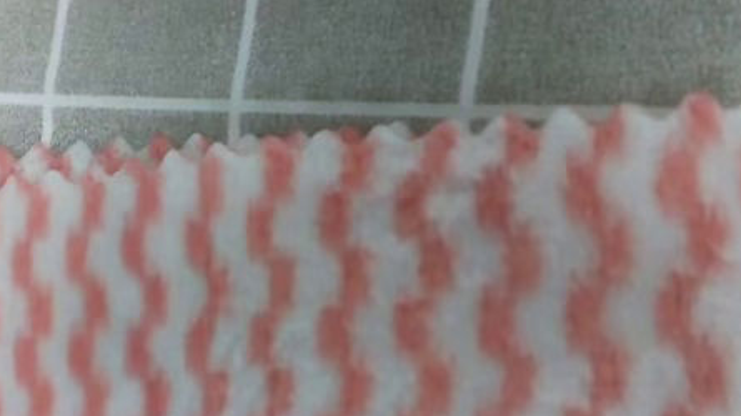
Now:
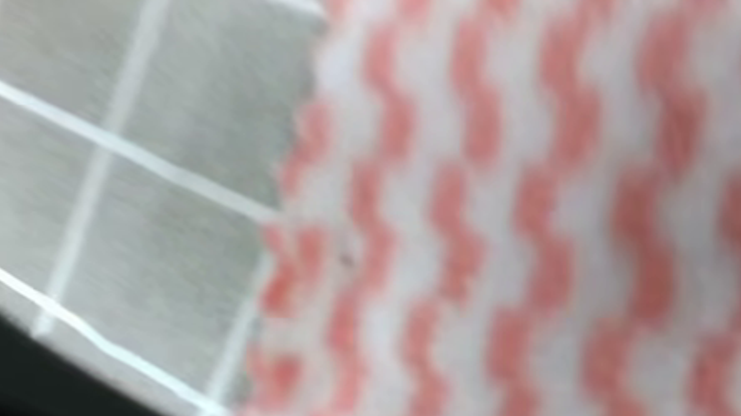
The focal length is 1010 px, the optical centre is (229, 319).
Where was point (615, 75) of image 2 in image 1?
[17, 243]
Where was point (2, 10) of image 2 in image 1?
out of view
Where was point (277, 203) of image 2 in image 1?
out of view
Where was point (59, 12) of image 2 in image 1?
out of view
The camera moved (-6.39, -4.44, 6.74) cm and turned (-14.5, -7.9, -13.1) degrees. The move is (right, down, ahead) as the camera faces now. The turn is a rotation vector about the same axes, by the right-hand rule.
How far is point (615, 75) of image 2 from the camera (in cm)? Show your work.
Match in image 1: (17, 243)
Lens distortion: small
With the camera's turn undone = (17, 243) rotated by (14.5, 7.9, 13.1) degrees = (204, -52)
Shift in x = 204 - 615 = -411 px
Pixels from centre = 204 - 229 = -25 px
Depth = (focal length * move right - pixels from centre * move ahead) / shift = (1010 * (-6.39) - (-25) * 6.74) / (-411) = (-6453.9 - (-168.5)) / (-411) = -6285.4 / (-411) = 15.3 cm
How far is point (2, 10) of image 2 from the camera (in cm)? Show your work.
Match in image 1: out of view, so can't triangulate
Depth: about 23.1 cm
